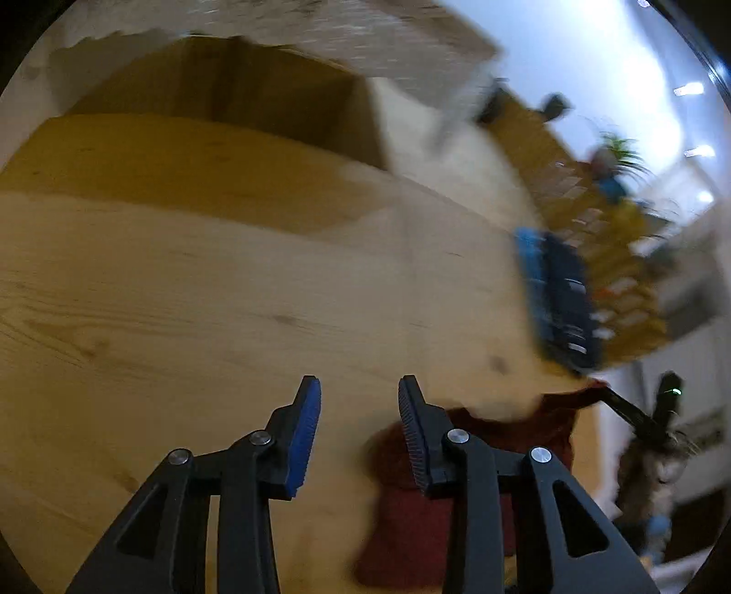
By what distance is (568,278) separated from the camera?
49.7 cm

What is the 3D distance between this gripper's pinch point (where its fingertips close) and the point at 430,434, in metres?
0.055

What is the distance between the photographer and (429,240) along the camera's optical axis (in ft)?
1.286

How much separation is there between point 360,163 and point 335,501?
1.405 feet

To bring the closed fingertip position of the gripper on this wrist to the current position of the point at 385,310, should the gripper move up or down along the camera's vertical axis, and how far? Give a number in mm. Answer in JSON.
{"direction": "up", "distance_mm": 33}

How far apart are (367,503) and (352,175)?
1.286 feet

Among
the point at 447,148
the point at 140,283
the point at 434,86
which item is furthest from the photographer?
the point at 447,148

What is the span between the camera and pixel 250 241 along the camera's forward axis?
25.1 cm

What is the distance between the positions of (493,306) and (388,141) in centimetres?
35.9

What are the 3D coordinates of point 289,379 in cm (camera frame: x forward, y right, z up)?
(22.0, -5.9, -5.6)

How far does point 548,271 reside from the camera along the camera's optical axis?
0.490 meters

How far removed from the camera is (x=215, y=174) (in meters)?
0.258

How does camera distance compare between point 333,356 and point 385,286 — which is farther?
point 385,286

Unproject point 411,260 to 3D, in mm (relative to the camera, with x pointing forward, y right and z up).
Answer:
(353, 62, 61)

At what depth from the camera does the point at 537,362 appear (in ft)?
1.402

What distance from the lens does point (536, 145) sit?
2.598 ft

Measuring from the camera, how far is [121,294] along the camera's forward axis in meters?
0.169

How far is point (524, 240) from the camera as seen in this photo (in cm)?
55.5

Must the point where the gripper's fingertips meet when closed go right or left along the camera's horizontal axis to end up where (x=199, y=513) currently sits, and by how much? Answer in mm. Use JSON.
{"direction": "left", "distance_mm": 44}

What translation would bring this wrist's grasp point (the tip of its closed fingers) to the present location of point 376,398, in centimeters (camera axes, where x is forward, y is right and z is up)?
(12.1, 1.3, -4.7)

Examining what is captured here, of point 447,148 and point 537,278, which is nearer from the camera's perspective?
point 537,278

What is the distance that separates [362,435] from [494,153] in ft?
3.584

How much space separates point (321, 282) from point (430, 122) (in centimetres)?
68.3

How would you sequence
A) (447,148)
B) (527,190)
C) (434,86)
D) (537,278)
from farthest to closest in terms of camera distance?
(527,190)
(447,148)
(537,278)
(434,86)

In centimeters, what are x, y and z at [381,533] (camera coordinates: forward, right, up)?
(19.5, 1.6, -20.0)

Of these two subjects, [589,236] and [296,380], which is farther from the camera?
[589,236]

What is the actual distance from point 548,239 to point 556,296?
0.142 metres
